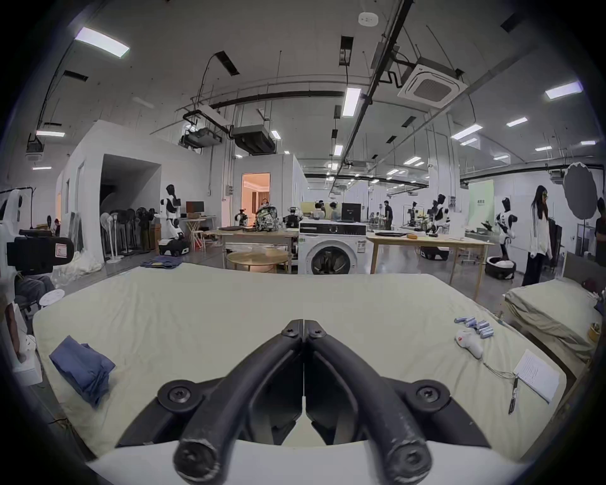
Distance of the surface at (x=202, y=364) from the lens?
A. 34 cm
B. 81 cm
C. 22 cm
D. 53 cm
A.
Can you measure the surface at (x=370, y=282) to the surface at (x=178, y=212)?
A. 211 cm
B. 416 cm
B.
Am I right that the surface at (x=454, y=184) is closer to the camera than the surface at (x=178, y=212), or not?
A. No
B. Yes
A.
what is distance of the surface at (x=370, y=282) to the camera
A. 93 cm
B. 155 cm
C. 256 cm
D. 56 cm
A.
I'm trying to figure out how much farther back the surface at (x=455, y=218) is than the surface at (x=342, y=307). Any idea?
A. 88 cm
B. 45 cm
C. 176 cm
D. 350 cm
A.
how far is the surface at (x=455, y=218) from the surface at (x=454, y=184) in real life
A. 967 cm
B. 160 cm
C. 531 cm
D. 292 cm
C.
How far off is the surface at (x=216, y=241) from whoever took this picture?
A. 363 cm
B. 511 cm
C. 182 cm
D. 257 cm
B.
